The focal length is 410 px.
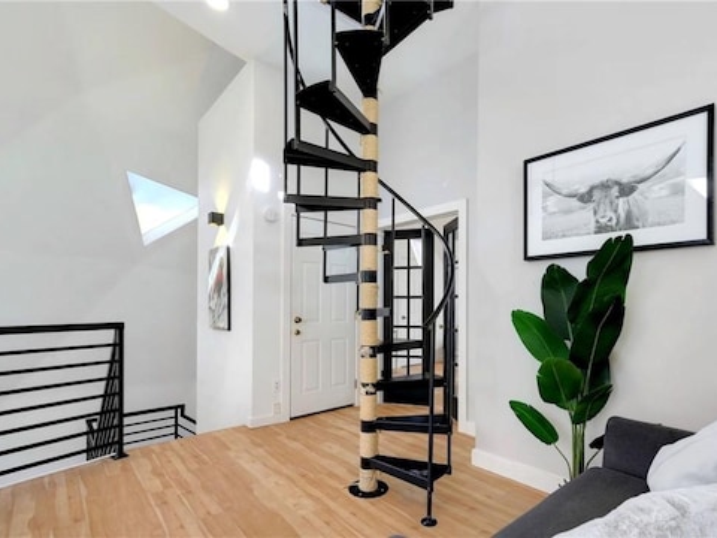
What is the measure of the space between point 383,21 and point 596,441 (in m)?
2.50

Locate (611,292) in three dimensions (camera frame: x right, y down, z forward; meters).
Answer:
(1.20, 0.11, 1.84)

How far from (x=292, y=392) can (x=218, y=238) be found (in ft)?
6.22

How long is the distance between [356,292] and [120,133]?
154 inches

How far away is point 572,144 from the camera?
2297 millimetres

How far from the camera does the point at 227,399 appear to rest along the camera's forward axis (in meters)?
4.30

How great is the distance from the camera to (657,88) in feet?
6.43

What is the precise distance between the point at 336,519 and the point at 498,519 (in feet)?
2.78

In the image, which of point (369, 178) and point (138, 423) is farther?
point (138, 423)

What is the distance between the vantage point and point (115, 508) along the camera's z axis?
7.79 feet

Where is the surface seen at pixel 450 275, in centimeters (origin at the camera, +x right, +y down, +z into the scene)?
(53, 4, 231)

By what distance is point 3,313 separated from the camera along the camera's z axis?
16.6 ft

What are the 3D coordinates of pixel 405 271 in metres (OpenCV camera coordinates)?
(0.54, 0.03, 4.56)

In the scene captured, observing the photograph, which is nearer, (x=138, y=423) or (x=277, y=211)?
(x=277, y=211)

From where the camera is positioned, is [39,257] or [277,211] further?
[39,257]

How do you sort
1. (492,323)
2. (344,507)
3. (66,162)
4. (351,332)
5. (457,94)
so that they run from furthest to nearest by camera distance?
1. (66,162)
2. (351,332)
3. (457,94)
4. (492,323)
5. (344,507)

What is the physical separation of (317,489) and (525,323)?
5.24 feet

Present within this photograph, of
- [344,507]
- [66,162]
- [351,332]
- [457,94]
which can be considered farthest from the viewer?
[66,162]

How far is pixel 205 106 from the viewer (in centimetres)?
630

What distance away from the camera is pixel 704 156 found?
1.78m

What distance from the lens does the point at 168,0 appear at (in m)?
3.42

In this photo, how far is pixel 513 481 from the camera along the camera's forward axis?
8.12 ft

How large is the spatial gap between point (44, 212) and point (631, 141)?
616cm
